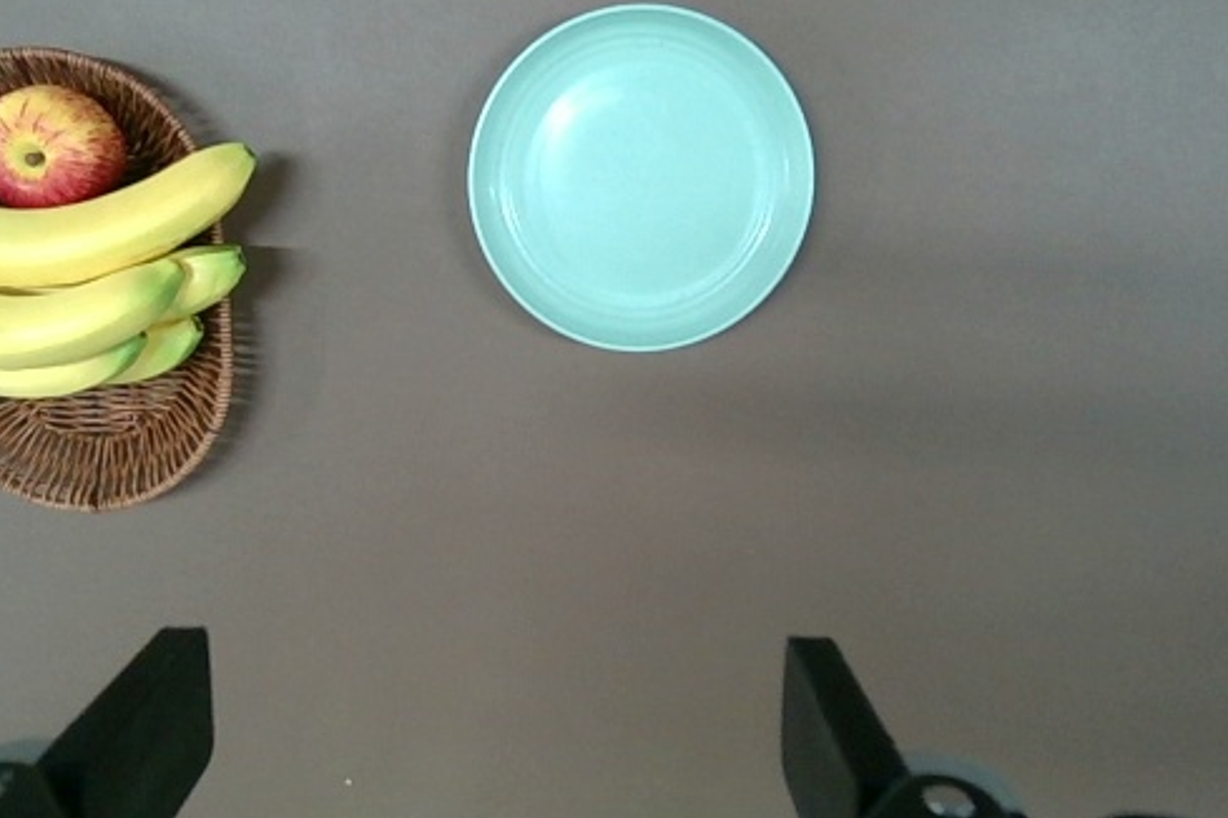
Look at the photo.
What is the depth value of the plate seen at <639, 151>? (in cm)
57.8 centimeters.
Compare the depth of the brown wicker basket and the red-yellow apple. Which is farther?
The brown wicker basket.
33 centimeters wide hole, the plate seen at <639, 151> pass or not
Reply YES or NO.
YES.
